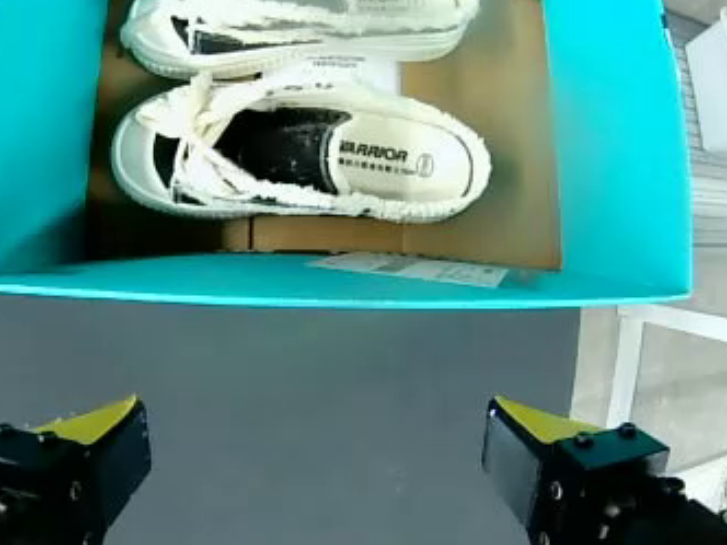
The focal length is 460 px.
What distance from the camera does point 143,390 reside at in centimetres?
34.0

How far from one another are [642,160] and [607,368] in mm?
1181

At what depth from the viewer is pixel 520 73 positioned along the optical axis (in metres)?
0.346

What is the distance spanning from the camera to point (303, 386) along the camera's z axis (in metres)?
0.353

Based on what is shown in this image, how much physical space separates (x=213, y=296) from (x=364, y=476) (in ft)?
0.814

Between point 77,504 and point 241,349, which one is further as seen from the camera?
point 241,349

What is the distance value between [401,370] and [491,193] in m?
0.155

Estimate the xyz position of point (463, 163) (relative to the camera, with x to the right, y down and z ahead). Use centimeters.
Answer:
(7.1, -7.6, 31.3)

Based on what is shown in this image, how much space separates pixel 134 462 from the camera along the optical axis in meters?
0.102

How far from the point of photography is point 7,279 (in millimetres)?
188

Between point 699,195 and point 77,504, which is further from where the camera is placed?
point 699,195

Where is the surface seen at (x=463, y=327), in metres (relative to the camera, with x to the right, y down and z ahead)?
(0.079, 0.044, 0.361)

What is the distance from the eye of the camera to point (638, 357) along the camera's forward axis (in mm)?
1193

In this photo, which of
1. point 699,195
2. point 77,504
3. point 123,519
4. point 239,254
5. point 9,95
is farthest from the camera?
point 699,195

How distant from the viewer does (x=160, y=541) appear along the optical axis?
35.0 centimetres

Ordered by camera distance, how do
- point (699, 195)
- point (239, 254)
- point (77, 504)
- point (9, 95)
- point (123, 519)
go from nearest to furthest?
point (77, 504)
point (9, 95)
point (239, 254)
point (123, 519)
point (699, 195)

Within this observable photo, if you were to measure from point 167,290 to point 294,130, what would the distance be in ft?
0.431

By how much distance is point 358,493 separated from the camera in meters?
0.364

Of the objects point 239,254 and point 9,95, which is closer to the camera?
point 9,95

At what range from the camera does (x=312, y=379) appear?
35.3 cm

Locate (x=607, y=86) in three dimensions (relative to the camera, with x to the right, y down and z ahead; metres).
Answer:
(0.175, -0.126, 0.273)

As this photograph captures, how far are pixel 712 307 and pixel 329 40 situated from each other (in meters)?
1.488

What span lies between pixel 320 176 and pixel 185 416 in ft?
0.751
